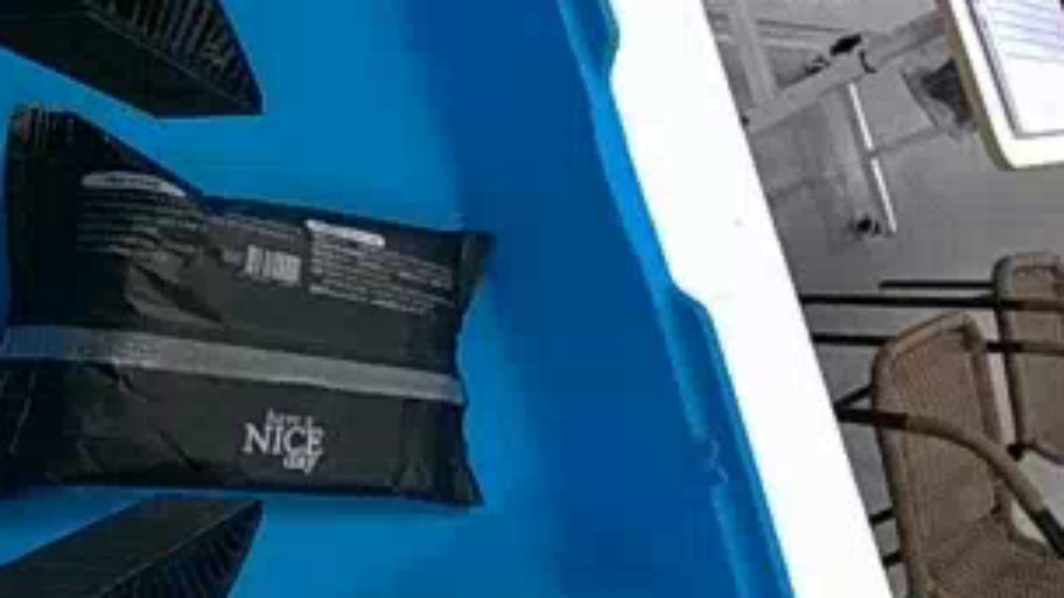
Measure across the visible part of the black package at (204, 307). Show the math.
Physical span ≈ 11.6 cm
Opposite edges: (12, 302), (460, 315)
Apparent span = sqrt((460 - 12)^2 + (315 - 302)^2) = 448 px
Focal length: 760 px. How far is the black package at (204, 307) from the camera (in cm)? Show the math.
Distance = focal length * physical span / apparent span = 760 * 11.6 / 448 = 19.7 cm
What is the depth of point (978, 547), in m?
1.249
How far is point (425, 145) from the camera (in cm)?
27.7
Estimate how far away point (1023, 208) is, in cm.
296.6
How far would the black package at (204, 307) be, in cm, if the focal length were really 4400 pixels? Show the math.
Distance = focal length * physical span / apparent span = 4400 * 11.6 / 448 = 113.9 cm
